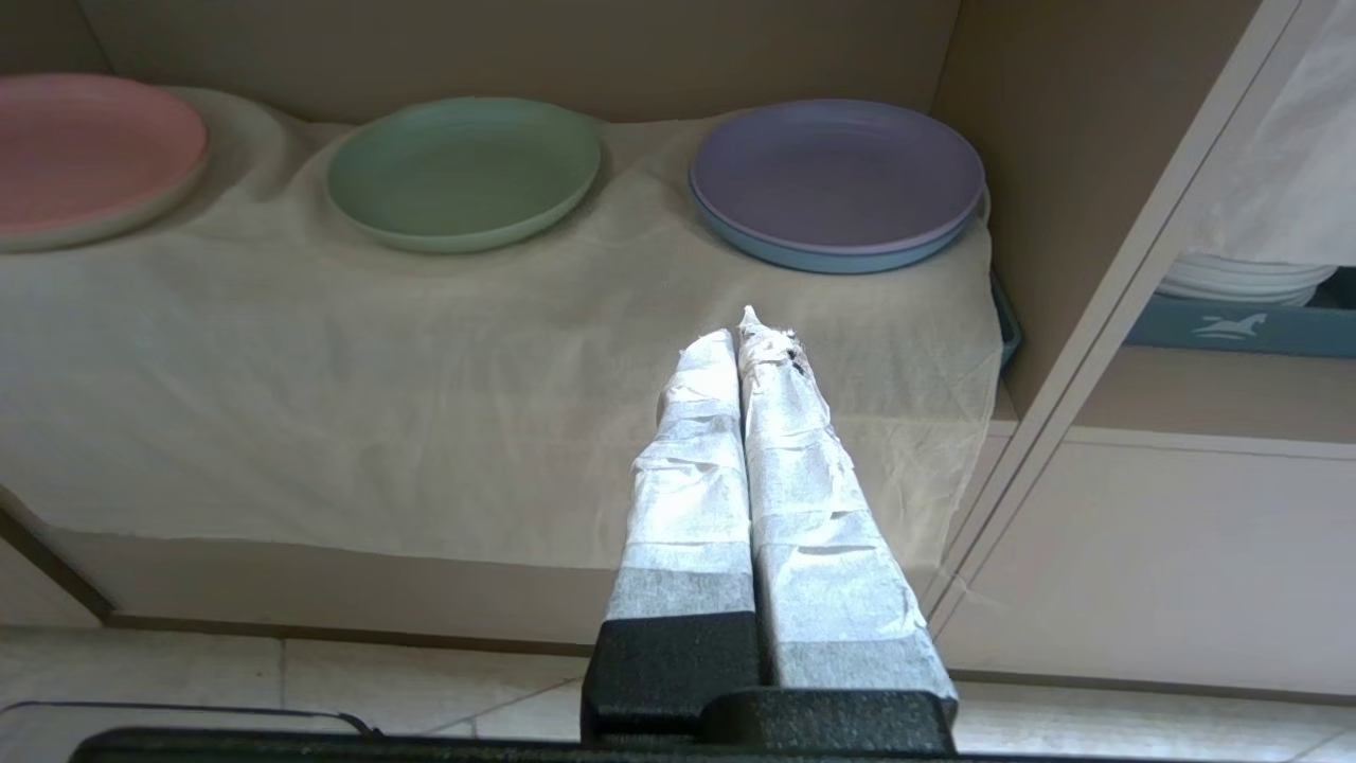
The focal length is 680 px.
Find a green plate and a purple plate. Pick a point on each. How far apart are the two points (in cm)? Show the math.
Green plate: pixel (459, 176), depth: about 50.3 cm
Purple plate: pixel (831, 176), depth: about 48.9 cm
Difference in the image plane: about 27.2 cm
Depth difference = 50.3 - 48.9 = 1.4 cm
Straight-line distance = sqrt(difference in the image plane^2 + depth difference^2) = sqrt(27.2^2 + 1.4^2) = 27.2 cm
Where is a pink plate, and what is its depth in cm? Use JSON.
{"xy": [101, 136], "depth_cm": 50.6}
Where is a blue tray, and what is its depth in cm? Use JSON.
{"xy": [1193, 324], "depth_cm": 47.4}
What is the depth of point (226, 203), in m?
0.46
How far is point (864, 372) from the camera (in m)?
0.42
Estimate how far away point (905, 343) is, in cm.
42.0
